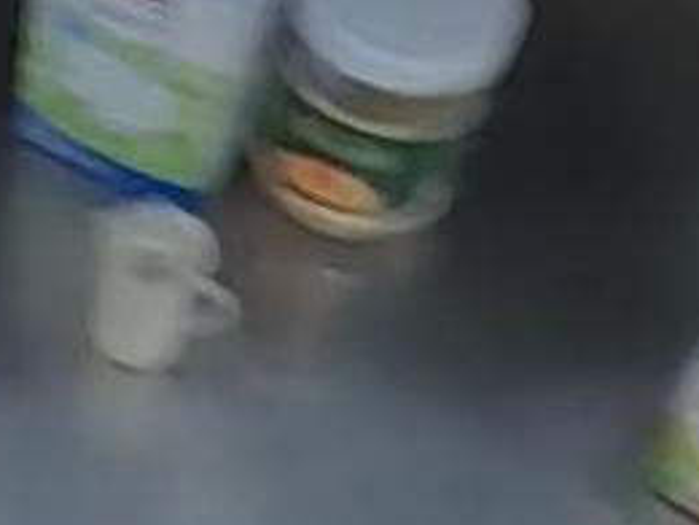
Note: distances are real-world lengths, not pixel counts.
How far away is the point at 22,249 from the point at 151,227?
0.099 m

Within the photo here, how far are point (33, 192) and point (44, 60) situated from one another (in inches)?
2.66

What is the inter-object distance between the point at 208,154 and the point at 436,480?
0.565 feet

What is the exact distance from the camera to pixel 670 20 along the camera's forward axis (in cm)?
96.4

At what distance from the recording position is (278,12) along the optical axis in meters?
0.818

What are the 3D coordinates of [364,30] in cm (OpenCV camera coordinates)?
(0.5, -9.3, 82.0)

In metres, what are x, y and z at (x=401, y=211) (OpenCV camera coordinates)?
(0.022, -0.022, 0.898)

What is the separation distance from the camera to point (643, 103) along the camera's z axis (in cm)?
99.7

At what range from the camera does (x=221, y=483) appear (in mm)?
882

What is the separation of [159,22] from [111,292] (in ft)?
0.368

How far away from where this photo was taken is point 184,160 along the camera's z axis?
2.890 feet

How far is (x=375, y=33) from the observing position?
82.1cm

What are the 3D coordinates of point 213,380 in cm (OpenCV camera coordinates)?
(-6.1, 5.4, 91.1)

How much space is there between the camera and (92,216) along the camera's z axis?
0.815m

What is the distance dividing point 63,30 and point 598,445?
28.8cm

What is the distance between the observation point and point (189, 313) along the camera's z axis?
2.716 ft

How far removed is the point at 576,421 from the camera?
884 millimetres
